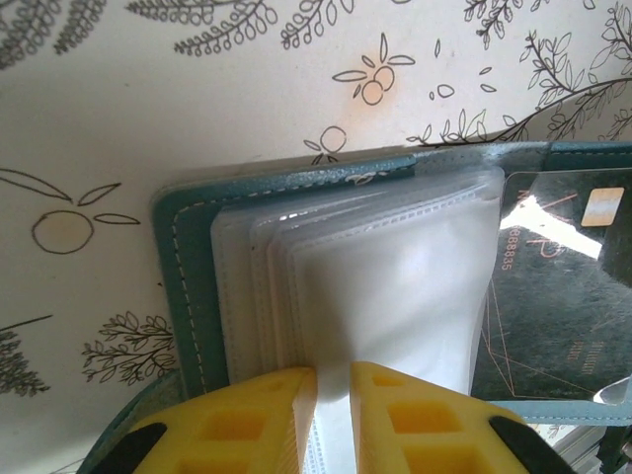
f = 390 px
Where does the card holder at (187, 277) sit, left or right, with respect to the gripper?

left

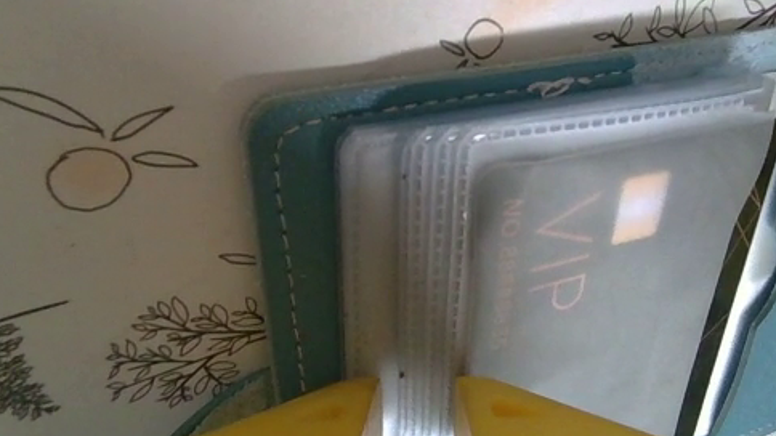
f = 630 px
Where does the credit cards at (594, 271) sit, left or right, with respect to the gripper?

right

